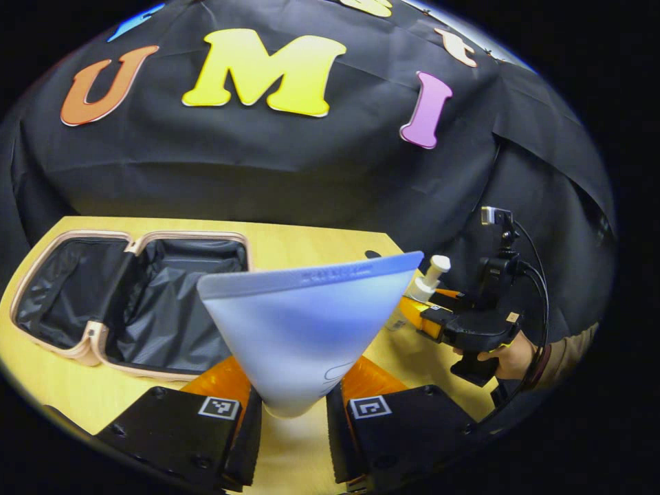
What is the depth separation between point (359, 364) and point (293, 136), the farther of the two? 33.4 centimeters
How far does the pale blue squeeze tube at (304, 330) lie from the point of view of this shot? 5.7 centimeters
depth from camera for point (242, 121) 37.9 centimeters
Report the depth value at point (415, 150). 55.3 centimeters
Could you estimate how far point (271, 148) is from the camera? 44.3 centimeters
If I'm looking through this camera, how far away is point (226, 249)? 38.9 centimeters
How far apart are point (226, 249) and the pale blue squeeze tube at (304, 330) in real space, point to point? 38.5 centimeters
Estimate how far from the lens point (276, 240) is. 53.1 centimeters
